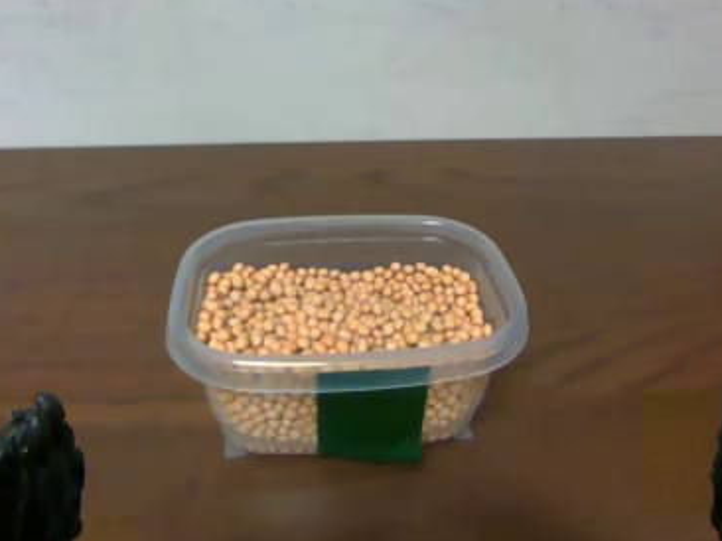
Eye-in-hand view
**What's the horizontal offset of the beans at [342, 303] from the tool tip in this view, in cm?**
left by 2.2

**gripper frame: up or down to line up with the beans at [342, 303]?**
down

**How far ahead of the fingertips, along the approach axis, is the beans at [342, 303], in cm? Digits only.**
20.0

